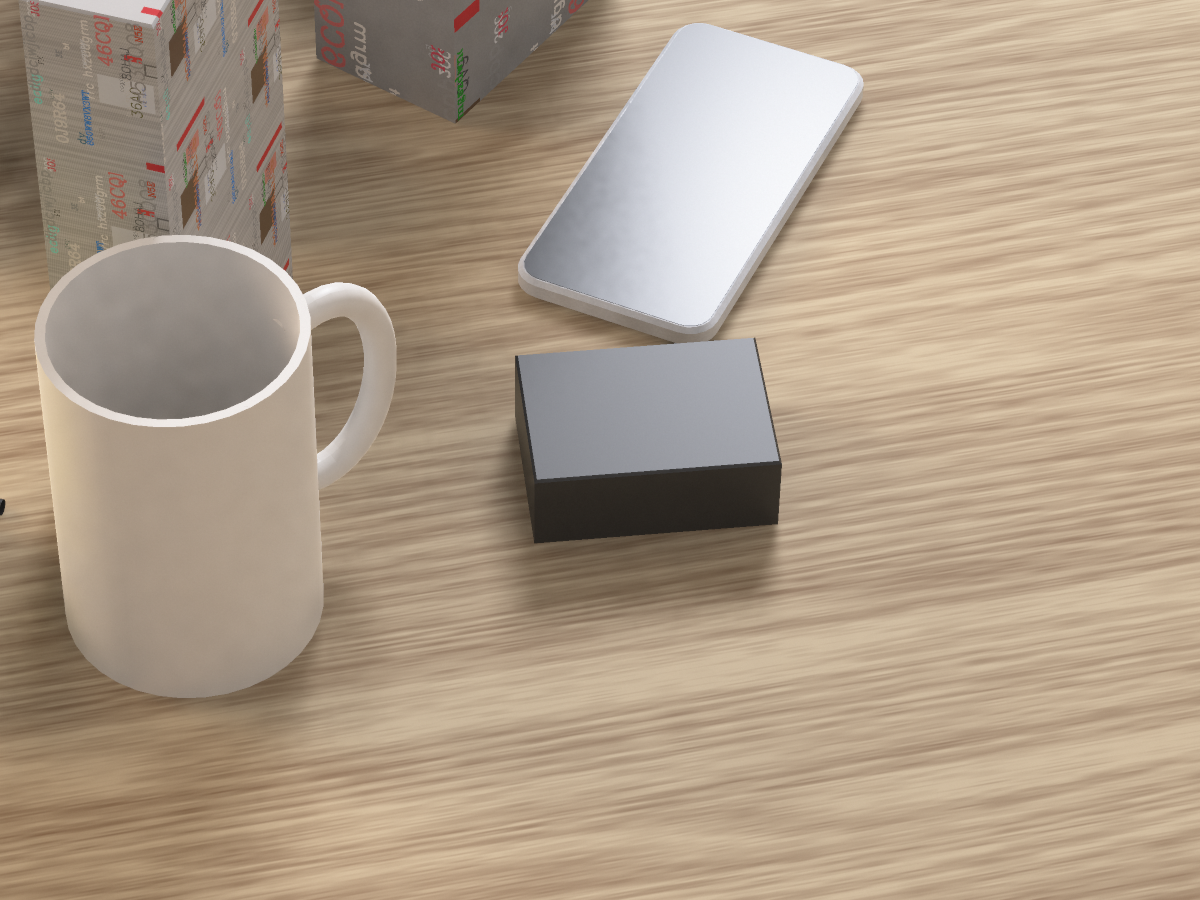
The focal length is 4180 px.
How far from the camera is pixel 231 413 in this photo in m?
1.15

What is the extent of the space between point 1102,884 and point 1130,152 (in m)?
0.31

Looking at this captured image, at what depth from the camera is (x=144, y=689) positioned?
1230 millimetres

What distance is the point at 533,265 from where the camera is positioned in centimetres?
134.9

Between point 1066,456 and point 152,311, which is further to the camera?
point 1066,456

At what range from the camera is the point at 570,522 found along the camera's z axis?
1.27 m

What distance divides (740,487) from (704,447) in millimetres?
16

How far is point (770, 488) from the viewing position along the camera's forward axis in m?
1.27

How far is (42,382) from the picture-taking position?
3.838 ft

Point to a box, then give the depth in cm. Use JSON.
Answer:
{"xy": [646, 440], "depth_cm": 126.7}

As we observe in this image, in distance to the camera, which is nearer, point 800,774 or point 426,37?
point 800,774

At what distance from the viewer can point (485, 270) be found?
4.459ft

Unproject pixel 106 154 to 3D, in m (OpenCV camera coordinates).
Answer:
(-0.141, -0.084, 1.194)

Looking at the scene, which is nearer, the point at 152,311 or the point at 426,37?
the point at 152,311

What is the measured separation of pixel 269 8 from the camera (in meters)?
1.25

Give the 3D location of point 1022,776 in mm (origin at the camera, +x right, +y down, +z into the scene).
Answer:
(123, 95, 1214)

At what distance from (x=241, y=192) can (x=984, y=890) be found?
30.9cm

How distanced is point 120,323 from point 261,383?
0.151ft
